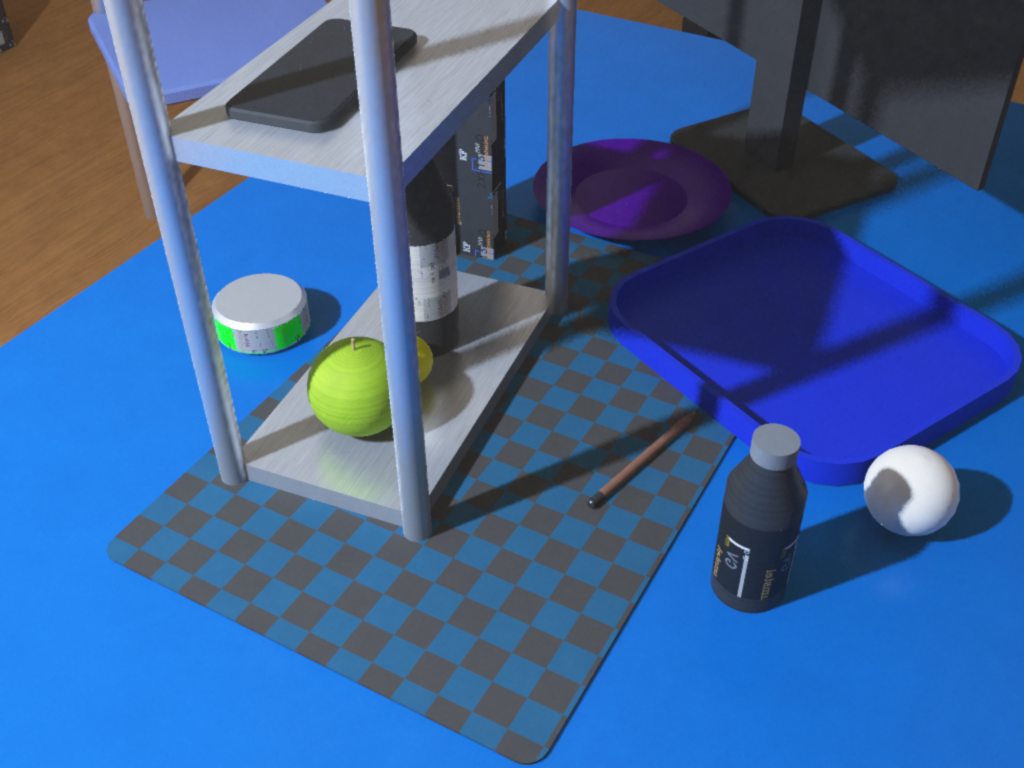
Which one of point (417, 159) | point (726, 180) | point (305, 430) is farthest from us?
point (726, 180)

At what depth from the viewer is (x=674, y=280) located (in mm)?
1079

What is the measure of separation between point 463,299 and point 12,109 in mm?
2290

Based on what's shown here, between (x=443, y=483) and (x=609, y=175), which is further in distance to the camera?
(x=609, y=175)

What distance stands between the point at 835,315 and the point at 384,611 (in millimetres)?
513

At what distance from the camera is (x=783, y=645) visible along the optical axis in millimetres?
761

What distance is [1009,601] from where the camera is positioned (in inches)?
31.04

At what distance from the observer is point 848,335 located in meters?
1.011

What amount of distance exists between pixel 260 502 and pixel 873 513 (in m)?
0.461

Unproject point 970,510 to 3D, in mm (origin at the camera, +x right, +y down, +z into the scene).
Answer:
(350, 96, 855)

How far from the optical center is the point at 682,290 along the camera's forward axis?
1.066 metres

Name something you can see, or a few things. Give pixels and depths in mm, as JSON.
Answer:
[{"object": "ball", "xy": [911, 490], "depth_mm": 794}, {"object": "monitor", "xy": [872, 74], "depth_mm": 1086}]

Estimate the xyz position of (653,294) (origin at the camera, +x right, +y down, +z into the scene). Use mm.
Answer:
(134, -85, 1061)

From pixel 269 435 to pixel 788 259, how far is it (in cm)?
53.7

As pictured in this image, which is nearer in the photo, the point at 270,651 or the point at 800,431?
the point at 270,651

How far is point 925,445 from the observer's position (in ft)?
2.970

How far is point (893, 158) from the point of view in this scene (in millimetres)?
1267

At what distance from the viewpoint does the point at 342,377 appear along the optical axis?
845mm
